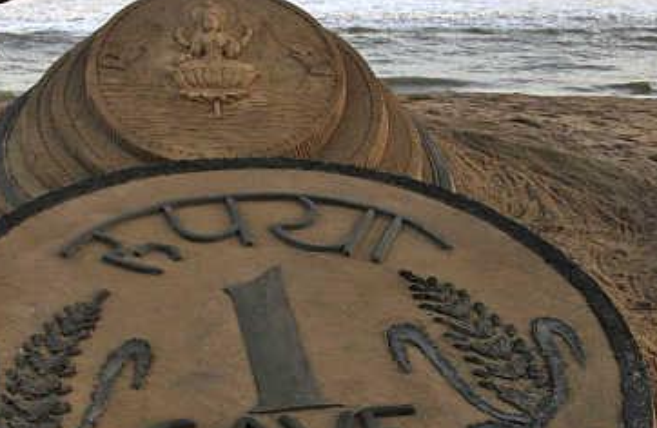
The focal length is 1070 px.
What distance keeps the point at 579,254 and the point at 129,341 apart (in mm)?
2033

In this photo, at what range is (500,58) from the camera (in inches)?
410

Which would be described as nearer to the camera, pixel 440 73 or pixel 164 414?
pixel 164 414

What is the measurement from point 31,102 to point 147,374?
1.65m

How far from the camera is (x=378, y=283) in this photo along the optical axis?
2.94m

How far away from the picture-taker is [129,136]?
11.4 feet

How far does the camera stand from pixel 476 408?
2.58 meters

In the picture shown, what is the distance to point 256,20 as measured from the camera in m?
3.88

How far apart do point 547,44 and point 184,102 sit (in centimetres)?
867

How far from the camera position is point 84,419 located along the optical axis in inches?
95.0

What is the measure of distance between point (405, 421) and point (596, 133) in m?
3.46

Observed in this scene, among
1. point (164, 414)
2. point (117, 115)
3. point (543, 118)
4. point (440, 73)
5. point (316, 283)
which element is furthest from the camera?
point (440, 73)

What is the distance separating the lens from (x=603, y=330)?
2.82 meters

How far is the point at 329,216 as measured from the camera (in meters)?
3.18

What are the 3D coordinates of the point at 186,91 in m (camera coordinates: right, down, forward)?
(-0.48, -0.41, 3.61)

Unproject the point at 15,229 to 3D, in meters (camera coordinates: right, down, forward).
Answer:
(-0.89, 0.04, 2.98)

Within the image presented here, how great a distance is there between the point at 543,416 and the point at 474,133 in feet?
9.41

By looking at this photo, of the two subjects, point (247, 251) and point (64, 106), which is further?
point (64, 106)

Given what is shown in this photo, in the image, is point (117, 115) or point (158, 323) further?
point (117, 115)

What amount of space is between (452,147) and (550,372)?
2.37 meters

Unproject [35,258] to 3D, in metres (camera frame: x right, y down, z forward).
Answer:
(-0.80, 0.12, 2.87)

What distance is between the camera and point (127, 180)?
3.24 metres

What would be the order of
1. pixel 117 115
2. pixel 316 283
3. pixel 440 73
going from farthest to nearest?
1. pixel 440 73
2. pixel 117 115
3. pixel 316 283
